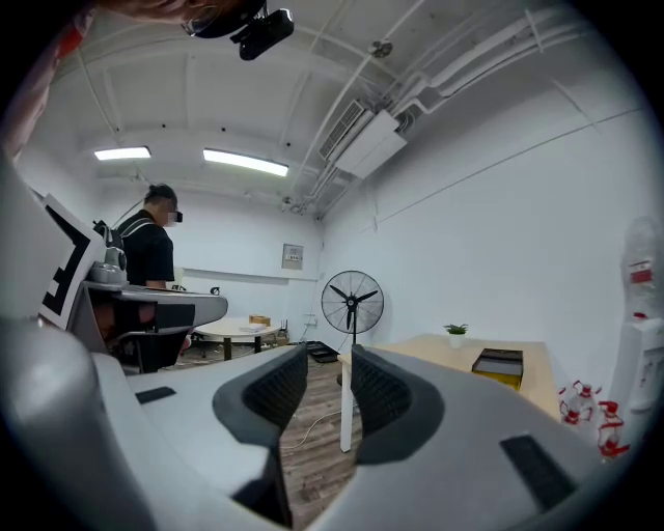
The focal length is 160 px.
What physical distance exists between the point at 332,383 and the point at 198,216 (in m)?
3.601

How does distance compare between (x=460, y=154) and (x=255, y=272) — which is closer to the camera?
(x=460, y=154)

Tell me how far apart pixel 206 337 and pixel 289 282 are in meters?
1.908

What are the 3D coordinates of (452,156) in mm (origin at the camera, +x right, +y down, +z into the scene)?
(1202, -1125, 1115)

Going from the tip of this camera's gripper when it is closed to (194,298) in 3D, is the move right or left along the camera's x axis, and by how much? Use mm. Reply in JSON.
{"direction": "left", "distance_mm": 111}

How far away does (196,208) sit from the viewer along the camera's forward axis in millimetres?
2384

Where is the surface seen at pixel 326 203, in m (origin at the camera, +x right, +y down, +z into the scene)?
(-0.109, -1.438, 3.265)

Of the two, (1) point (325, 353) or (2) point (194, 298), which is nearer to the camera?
(2) point (194, 298)

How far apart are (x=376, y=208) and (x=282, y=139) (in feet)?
5.592

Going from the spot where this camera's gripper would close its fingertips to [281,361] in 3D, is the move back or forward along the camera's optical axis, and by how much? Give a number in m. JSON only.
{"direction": "back", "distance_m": 0.032}

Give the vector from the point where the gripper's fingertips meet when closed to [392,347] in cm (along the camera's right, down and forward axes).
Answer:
(42.2, 47.7, 85.0)

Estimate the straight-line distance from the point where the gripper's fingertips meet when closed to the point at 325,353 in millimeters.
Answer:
2891

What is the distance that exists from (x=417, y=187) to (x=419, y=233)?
55.8 cm

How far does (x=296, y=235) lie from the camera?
334.4cm

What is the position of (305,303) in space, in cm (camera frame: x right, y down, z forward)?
(-55.2, 72.5, 329.2)

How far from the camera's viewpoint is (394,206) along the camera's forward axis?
1805 millimetres

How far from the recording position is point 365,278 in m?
1.821

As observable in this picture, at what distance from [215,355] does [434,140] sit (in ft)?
13.591

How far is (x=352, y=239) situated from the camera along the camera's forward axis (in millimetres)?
2565

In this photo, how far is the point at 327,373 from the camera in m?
1.908

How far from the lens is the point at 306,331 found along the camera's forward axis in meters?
3.218

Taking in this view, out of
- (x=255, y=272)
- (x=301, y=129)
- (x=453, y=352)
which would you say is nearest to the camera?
(x=453, y=352)

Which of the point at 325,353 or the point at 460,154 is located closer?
the point at 460,154

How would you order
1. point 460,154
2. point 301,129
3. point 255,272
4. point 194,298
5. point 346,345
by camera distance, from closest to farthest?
point 194,298 → point 460,154 → point 301,129 → point 346,345 → point 255,272

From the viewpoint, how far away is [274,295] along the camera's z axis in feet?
9.907

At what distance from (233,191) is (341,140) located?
2234 mm

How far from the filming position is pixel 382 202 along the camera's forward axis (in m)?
2.004
